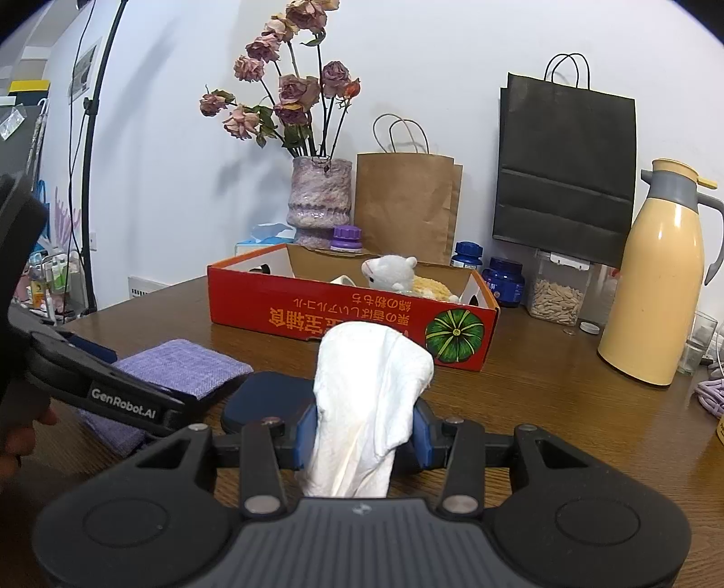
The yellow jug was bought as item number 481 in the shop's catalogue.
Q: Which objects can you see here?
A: Gripper, white cloth, purple cloth, red box, plush toy, flowers, vase, paper bags, jars, yellow jug, table.
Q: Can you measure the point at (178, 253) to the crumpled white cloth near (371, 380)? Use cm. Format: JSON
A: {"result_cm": 106.8}
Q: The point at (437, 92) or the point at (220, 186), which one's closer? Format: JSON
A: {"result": "point at (437, 92)"}
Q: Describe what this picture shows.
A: A gripper holds a white cloth above a wooden table, with various household items set out behind it against a white wall.
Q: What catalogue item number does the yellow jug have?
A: The yellow jug is item number 481 in the catalogue.
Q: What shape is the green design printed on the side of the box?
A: The green design is round, like a wheel with lines spreading from its centre.
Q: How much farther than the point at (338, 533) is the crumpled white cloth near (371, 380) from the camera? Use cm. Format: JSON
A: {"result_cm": 9.7}
